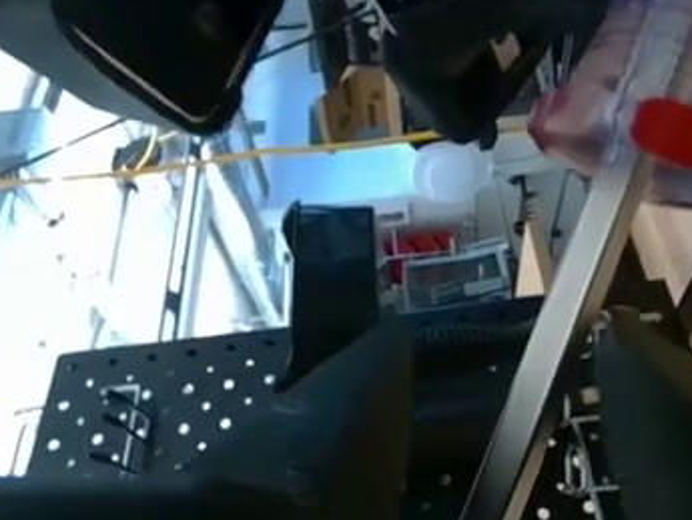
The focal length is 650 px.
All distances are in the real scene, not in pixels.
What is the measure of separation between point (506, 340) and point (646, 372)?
11.29 inches

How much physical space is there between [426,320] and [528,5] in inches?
10.90

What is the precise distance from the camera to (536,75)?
19.0cm

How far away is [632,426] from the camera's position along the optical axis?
84 millimetres

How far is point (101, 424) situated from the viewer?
15.78 inches

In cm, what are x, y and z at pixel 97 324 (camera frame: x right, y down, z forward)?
(-100.0, 25.9, 286.9)

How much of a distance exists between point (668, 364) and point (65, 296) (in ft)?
9.666

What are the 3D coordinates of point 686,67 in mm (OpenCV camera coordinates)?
(44, -25, 77)

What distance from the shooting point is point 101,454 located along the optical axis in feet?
1.272

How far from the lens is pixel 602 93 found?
8.2 cm

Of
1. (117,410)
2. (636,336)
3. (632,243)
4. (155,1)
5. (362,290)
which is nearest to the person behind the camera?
(636,336)

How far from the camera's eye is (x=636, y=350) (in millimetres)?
85

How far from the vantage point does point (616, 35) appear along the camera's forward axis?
8.3 centimetres

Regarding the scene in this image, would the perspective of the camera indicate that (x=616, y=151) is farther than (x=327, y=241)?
No

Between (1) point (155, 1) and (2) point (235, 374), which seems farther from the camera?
(2) point (235, 374)

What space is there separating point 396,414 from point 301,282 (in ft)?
0.780

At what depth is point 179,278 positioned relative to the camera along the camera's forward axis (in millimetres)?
3200
